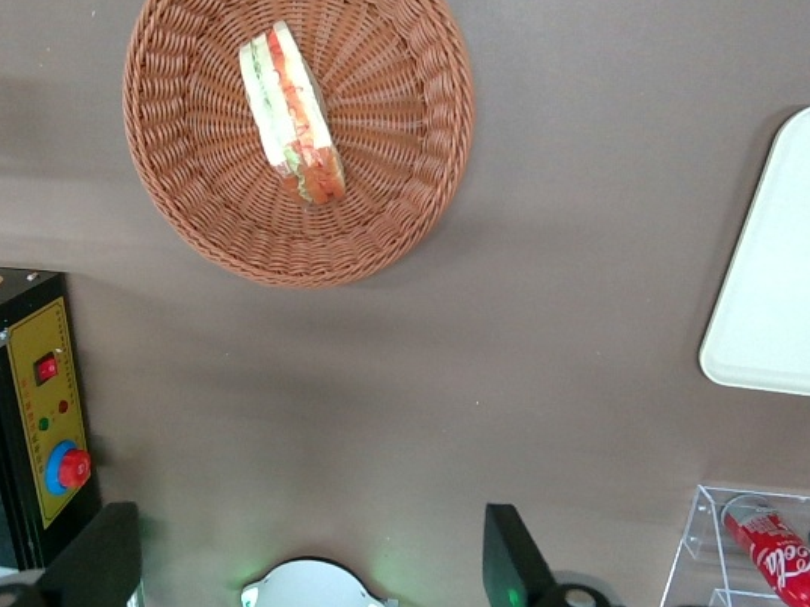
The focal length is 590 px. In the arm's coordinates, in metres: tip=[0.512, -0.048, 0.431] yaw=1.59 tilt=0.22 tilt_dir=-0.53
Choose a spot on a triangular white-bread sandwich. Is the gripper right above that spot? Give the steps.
Triangular white-bread sandwich: pixel (276, 76)
Going straight down, the gripper lands at: (393, 233)
Gap right in the picture ≈ -0.090 m
Gap up in the picture ≈ 0.130 m
Picture right, in the arm's axes = (cos(yaw), sin(yaw)) = (cos(1.59), sin(1.59)) = (-0.019, 1.000)
Picture up, in the arm's axes = (-sin(yaw), cos(yaw)) = (-1.000, -0.019)
Move = gap right * picture right + gap up * picture up = -0.090 * (-0.019, 1.000) + 0.130 * (-1.000, -0.019) = (-0.128, -0.092) m
Goal = tip + move = (0.512, -0.048) + (-0.128, -0.092) = (0.384, -0.140) m
Length of the move = sqrt((-0.128)^2 + (-0.092)^2) = 0.158 m
Lined up (within 0.02 m)? 0.158 >= 0.02, so no
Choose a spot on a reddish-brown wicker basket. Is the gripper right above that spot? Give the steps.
Reddish-brown wicker basket: pixel (374, 29)
Going straight down, the gripper lands at: (393, 233)
Gap right in the picture ≈ -0.018 m
Gap up in the picture ≈ 0.167 m
Picture right, in the arm's axes = (cos(yaw), sin(yaw)) = (cos(1.59), sin(1.59)) = (-0.019, 1.000)
Picture up, in the arm's axes = (-sin(yaw), cos(yaw)) = (-1.000, -0.019)
Move = gap right * picture right + gap up * picture up = -0.018 * (-0.019, 1.000) + 0.167 * (-1.000, -0.019) = (-0.167, -0.021) m
Goal = tip + move = (0.512, -0.048) + (-0.167, -0.021) = (0.345, -0.069) m
Length of the move = sqrt((-0.167)^2 + (-0.021)^2) = 0.168 m
Lined up (within 0.02 m)? 0.168 >= 0.02, so no
